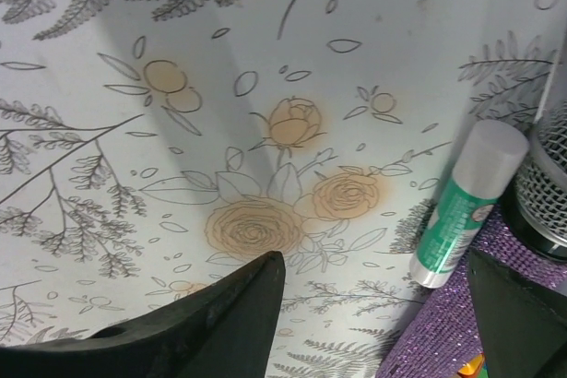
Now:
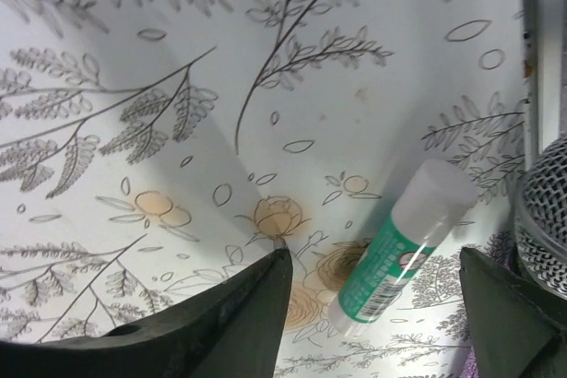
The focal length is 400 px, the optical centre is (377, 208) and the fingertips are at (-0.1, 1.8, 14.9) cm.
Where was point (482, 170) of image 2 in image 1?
[499, 114]
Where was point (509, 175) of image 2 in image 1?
[519, 125]
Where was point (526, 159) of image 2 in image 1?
[538, 113]
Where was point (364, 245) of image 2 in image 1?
[368, 175]
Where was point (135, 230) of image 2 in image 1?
[131, 107]
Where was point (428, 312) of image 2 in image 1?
[400, 259]
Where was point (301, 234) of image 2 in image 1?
[311, 149]
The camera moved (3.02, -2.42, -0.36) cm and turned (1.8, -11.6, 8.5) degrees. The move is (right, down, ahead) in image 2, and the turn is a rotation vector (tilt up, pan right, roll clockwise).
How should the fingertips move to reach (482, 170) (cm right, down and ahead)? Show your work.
Match in image 1: (499, 114)
Lens distortion: small
Corrected for the turn = (499, 114) rotated by (-1.8, 11.6, -8.5) degrees = (577, 95)
Parallax in x = 577 - 482 = 95 px
Pixels from centre = 577 - 377 = 200 px
Depth = (focal length * move right - pixels from centre * move ahead) / parallax = (400 * 3.02 - 200 * (-0.36)) / 95 = (1208 - (-72)) / 95 = 1280 / 95 = 13.5 cm
Right of the camera = (x - centre x) * depth / focal length = (482 - 377) * 13.5 / 400 = 3.5 cm
Down from the camera = (y - centre y) * depth / focal length = (170 - 208) * 13.5 / 400 = -1.3 cm
Offset = (right, down, depth) - fingertips = (3.5, -1.3, 13.5) - (-0.1, 1.8, 14.9) = (3.6, -3.1, -1.4) cm
Between the fingers? no
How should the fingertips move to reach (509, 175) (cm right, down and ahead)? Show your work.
Match in image 1: (519, 125)
Lens distortion: small
Corrected for the turn = (519, 125) rotated by (-1.8, 11.6, -8.5) degrees = (602, 103)
Parallax in x = 602 - 509 = 93 px
Pixels from centre = 602 - 377 = 225 px
Depth = (focal length * move right - pixels from centre * move ahead) / parallax = (400 * 3.02 - 225 * (-0.36)) / 93 = (1208 - (-81)) / 93 = 1289 / 93 = 13.9 cm
Right of the camera = (x - centre x) * depth / focal length = (509 - 377) * 13.9 / 400 = 4.6 cm
Down from the camera = (y - centre y) * depth / focal length = (175 - 208) * 13.9 / 400 = -1.1 cm
Offset = (right, down, depth) - fingertips = (4.6, -1.1, 13.9) - (-0.1, 1.8, 14.9) = (4.7, -2.9, -1.0) cm
Between the fingers? no
